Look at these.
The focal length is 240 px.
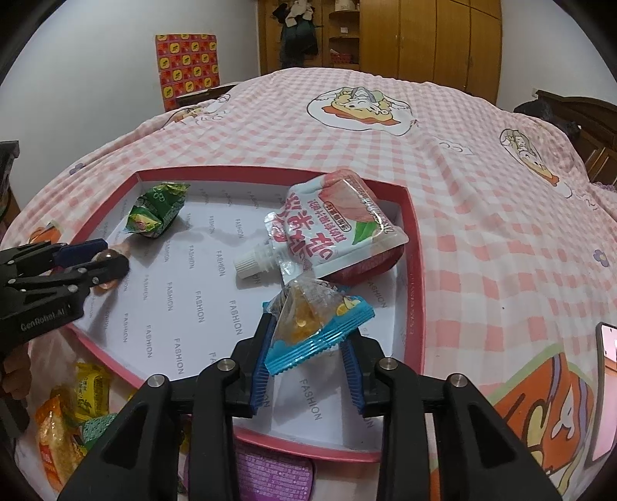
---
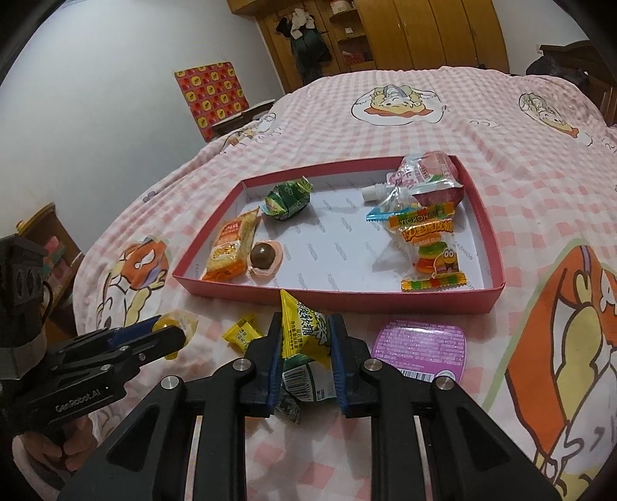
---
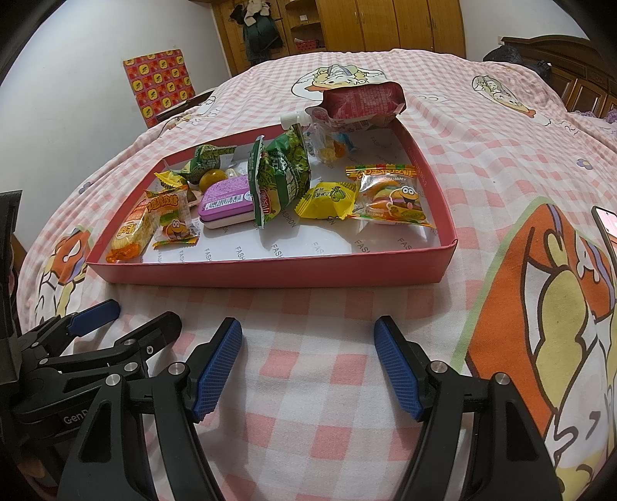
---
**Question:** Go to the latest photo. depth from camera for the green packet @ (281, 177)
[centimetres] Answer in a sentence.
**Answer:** The camera is 14.2 cm from the green packet @ (281, 177).

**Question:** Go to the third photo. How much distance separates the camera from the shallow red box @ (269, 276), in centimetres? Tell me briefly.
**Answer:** About 11.4 cm.

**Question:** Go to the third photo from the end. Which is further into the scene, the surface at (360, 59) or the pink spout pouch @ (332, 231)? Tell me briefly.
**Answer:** The surface at (360, 59).

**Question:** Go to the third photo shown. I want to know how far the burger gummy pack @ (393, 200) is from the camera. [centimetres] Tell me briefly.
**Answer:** 12.5 cm from the camera.

